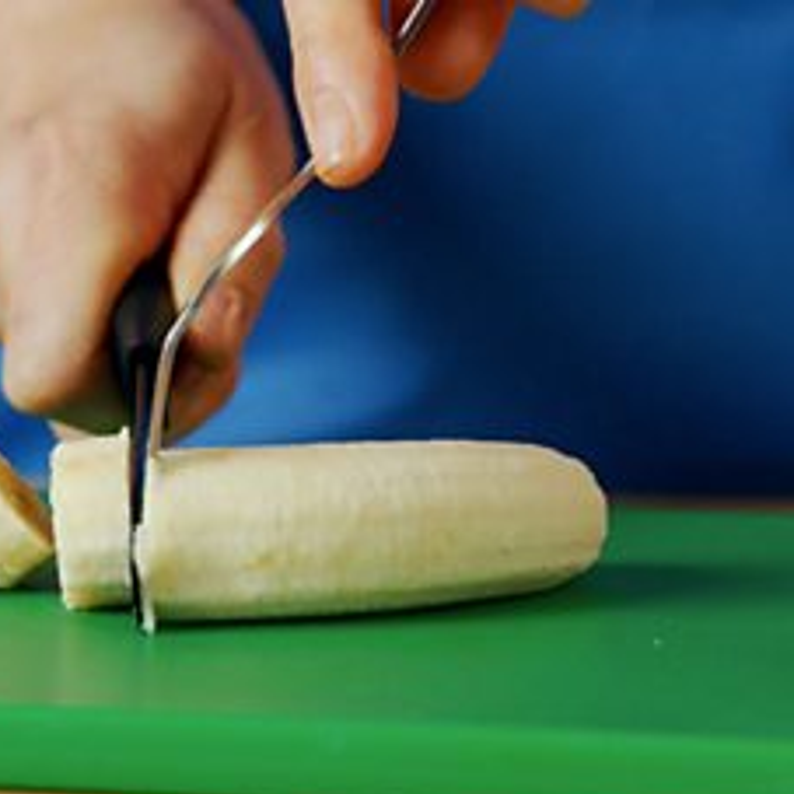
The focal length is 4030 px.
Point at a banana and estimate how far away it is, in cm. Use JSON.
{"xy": [362, 526], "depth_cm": 74.0}
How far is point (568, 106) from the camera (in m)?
1.007
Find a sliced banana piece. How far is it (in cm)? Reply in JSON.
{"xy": [92, 519], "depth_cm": 74.0}
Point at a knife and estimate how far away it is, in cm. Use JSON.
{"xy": [141, 383], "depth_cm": 77.7}
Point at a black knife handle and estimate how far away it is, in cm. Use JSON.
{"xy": [141, 327], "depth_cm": 80.1}
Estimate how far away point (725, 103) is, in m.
0.999
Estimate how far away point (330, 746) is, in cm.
64.7
